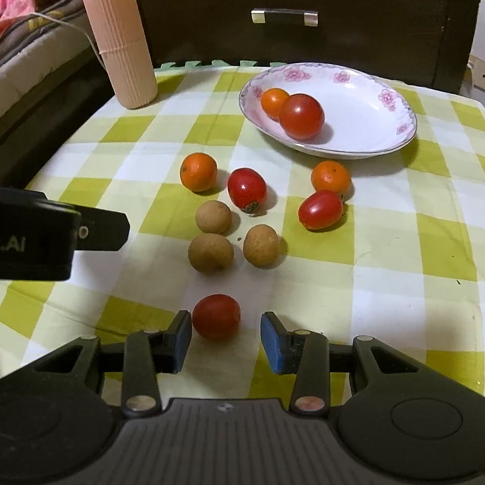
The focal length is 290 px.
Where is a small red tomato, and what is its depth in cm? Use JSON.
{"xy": [217, 315], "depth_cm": 14.3}
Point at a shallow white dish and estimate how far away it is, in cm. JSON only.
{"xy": [368, 111], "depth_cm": 26.7}
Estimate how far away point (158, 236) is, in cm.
22.3
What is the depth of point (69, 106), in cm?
33.9
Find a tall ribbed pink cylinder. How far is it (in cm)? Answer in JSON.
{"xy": [120, 46], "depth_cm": 25.3}
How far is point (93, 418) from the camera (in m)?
0.048
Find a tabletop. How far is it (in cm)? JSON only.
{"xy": [415, 254], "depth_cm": 18.6}
